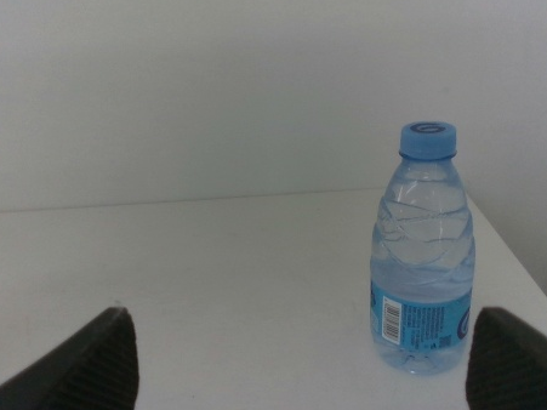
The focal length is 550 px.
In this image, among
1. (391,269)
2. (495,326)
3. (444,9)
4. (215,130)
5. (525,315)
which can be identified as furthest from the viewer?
(215,130)

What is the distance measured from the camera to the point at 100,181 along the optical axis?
64.5cm

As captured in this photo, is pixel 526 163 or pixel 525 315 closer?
pixel 525 315

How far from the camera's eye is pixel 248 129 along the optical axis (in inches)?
24.55

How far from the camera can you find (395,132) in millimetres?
631

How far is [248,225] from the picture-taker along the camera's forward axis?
1.898 feet

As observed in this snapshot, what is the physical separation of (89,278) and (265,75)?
27.9 centimetres

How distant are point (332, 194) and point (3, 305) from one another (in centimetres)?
36.0

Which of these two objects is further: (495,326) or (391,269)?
(391,269)

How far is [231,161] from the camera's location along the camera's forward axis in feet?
2.102

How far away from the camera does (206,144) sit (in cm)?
63.1

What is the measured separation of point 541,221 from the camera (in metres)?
0.688

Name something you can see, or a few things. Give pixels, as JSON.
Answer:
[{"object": "water bottle", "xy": [419, 257]}]

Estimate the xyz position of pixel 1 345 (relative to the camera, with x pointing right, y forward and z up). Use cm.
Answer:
(-20.3, 41.3, -10.5)

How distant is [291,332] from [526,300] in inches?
7.51

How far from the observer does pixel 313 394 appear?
1.167ft

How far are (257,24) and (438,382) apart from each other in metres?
0.391

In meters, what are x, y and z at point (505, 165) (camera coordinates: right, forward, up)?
(0.275, 0.652, 0.047)
